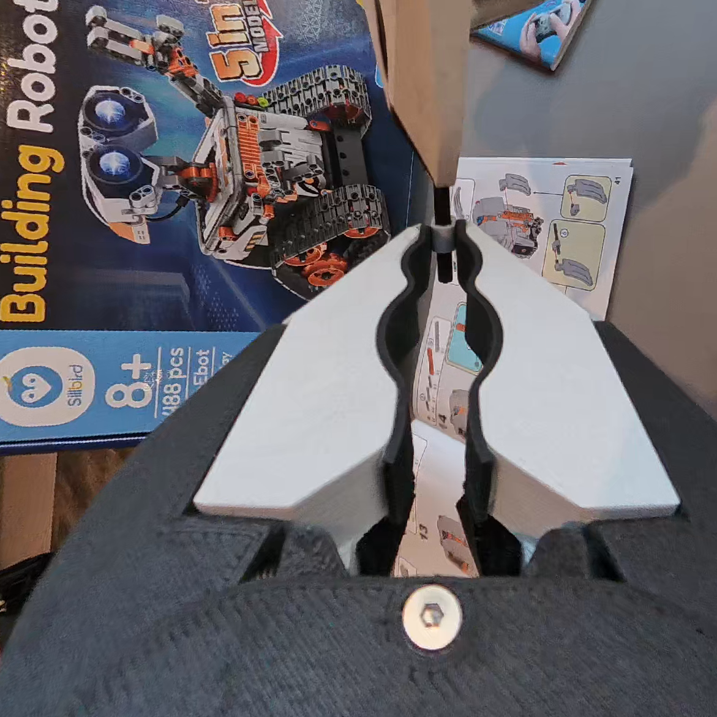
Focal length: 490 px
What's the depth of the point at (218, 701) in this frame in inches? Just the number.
2.1
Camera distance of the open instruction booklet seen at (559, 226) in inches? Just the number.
10.0
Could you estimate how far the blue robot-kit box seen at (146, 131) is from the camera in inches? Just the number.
10.6
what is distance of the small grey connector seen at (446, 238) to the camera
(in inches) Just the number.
5.3
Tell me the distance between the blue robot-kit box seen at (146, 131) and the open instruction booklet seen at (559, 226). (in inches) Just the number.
9.1
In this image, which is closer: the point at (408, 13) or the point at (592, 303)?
point at (408, 13)
